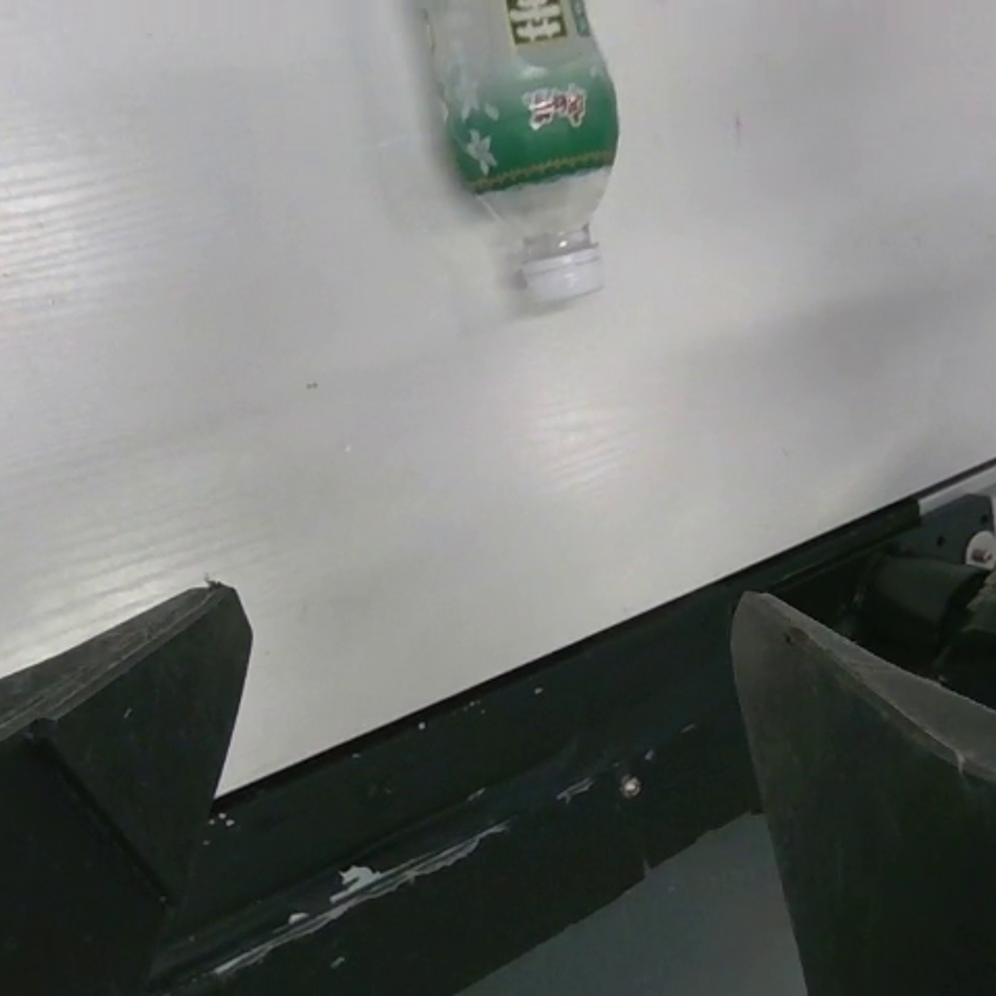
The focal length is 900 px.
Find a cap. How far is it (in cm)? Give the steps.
Pixel: (565, 279)
Opposite edges: (525, 286), (603, 267)
Apparent span = √((603 - 525)² + (286 - 267)²) = 80 px
Actual span ≈ 3.4 cm
Depth = focal length × actual span / apparent span = 900 × 3.4 / 80 = 38.2 cm
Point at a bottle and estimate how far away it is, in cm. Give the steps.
Pixel: (530, 98)
Opposite edges: (454, 158), (617, 127)
Apparent span = √((617 - 454)² + (158 - 127)²) = 166 px
Actual span ≈ 6.0 cm
Depth = focal length × actual span / apparent span = 900 × 6.0 / 166 = 32.5 cm
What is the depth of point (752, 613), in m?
0.14
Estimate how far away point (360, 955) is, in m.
0.39
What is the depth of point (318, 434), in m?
0.35
